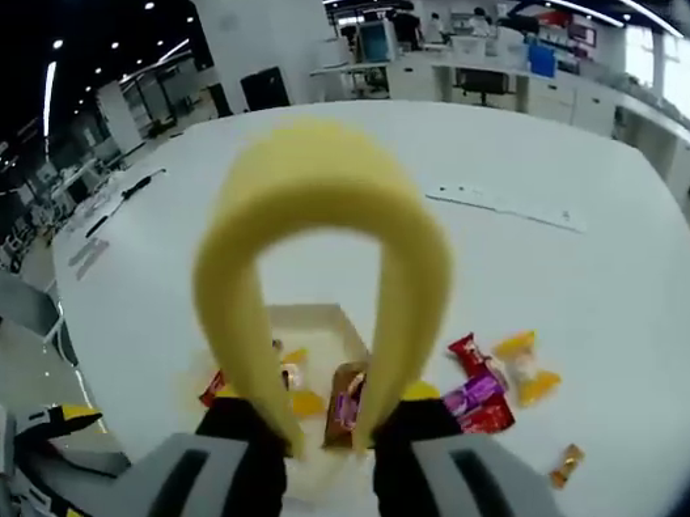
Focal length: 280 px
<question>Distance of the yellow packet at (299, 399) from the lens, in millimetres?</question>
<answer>228 mm</answer>
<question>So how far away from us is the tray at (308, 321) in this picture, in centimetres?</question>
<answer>29.2 cm</answer>
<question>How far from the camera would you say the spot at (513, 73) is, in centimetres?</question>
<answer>140.7 cm</answer>
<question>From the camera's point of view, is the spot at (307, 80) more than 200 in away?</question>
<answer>no</answer>
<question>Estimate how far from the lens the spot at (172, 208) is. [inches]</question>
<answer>23.5 in</answer>
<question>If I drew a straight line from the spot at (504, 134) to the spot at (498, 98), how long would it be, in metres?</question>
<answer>2.618 m</answer>
